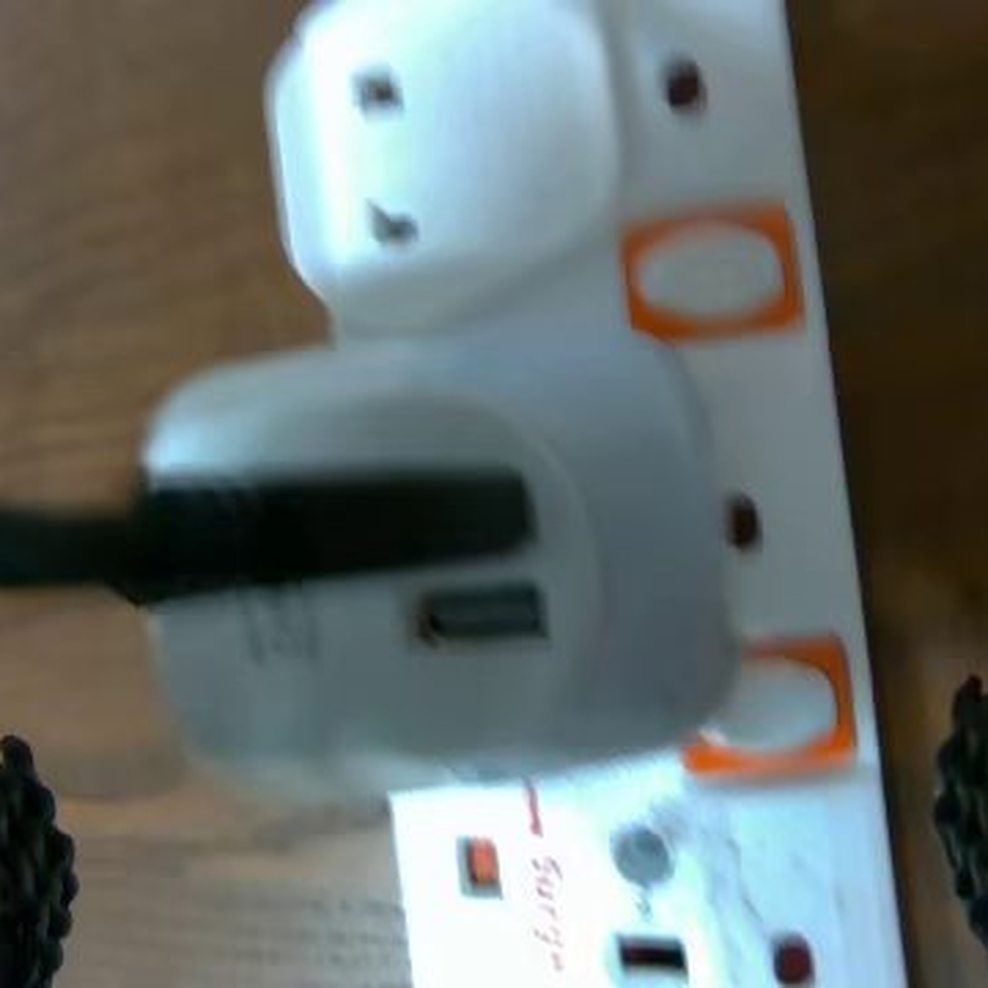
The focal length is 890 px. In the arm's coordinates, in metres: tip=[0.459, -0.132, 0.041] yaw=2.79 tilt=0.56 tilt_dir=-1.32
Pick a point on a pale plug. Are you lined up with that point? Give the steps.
Pale plug: pixel (421, 703)
Spot straight below the gripper: (467, 817)
Gap right in the image ≈ -0.002 m
Gap up in the image ≈ 0.014 m
Image right, in the arm's axes = (cos(yaw), sin(yaw)) = (cos(2.79), sin(2.79)) = (-0.939, 0.344)
Image up, in the arm's axes = (-sin(yaw), cos(yaw)) = (-0.344, -0.939)
Move = gap right × image right + gap up × image up = -0.002 × (-0.939, 0.344) + 0.014 × (-0.344, -0.939) = (-0.003, -0.014) m
Target = tip + move = (0.459, -0.132) + (-0.003, -0.014) = (0.456, -0.146) m
Length of the move = √((-0.003)² + (-0.014)²) = 0.014 m
Lined up (within 0.02 m)? 0.014 < 0.02, so yes
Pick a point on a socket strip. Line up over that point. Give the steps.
Socket strip: pixel (767, 907)
Spot straight below the gripper: (467, 817)
Gap right in the image ≈ 0.030 m
Gap up in the image ≈ -0.017 m
Image right, in the arm's axes = (cos(yaw), sin(yaw)) = (cos(2.79), sin(2.79)) = (-0.939, 0.344)
Image up, in the arm's axes = (-sin(yaw), cos(yaw)) = (-0.344, -0.939)
Move = gap right × image right + gap up × image up = 0.030 × (-0.939, 0.344) + (-0.017) × (-0.344, -0.939) = (-0.022, 0.026) m
Target = tip + move = (0.459, -0.132) + (-0.022, 0.026) = (0.437, -0.106) m
Length of the move = √((-0.022)² + 0.026²) = 0.034 m
Already lined up (within 0.02 m)? 0.034 ≥ 0.02, so no
